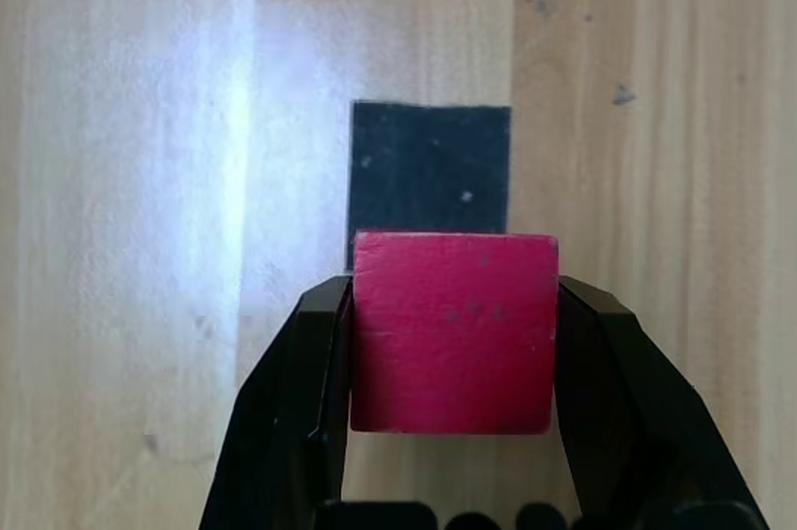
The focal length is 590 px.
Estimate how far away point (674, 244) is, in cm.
18.1
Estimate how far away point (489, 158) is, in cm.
18.2
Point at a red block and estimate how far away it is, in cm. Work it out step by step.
Position in the image: (455, 308)
Opposite edges: (355, 331), (555, 335)
Apparent size = √((555 - 355)² + (335 - 331)²) = 200 px
True size ≈ 4.0 cm
Depth = focal length × true size / apparent size = 590 × 4.0 / 200 = 11.8 cm
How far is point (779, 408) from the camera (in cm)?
18.1
